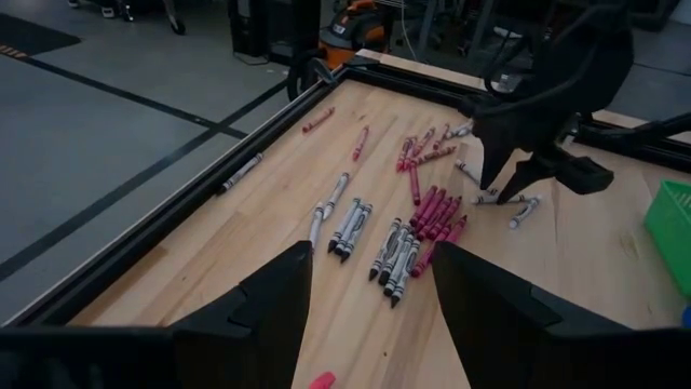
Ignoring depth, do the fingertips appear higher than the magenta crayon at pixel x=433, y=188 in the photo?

No

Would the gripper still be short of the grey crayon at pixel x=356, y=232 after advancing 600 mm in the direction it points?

No

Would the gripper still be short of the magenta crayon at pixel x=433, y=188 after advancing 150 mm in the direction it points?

Yes

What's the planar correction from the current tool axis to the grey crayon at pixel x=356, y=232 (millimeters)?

Left 1 mm and down 110 mm

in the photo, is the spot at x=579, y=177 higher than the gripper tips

Yes

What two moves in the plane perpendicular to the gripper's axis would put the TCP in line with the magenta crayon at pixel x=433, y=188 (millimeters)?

Right 98 mm and down 86 mm

